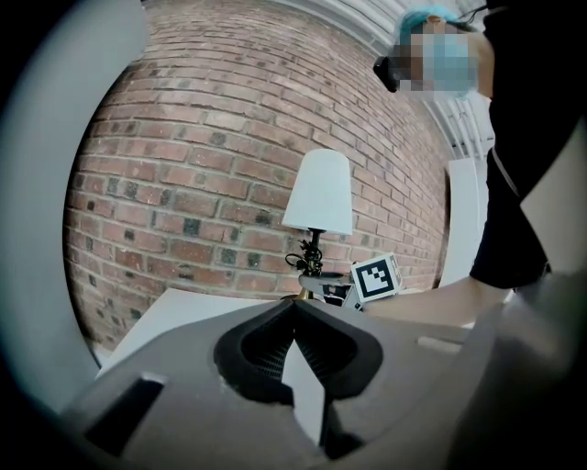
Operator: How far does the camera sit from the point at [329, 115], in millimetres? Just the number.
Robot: 395
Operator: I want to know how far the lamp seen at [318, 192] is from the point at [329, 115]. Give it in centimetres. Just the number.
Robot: 37.2
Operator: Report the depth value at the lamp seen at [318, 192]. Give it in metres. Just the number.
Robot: 0.265
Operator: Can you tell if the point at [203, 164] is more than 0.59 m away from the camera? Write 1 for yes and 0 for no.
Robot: 0
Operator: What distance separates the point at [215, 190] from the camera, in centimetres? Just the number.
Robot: 30.5
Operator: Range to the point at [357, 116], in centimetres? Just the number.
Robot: 44.0
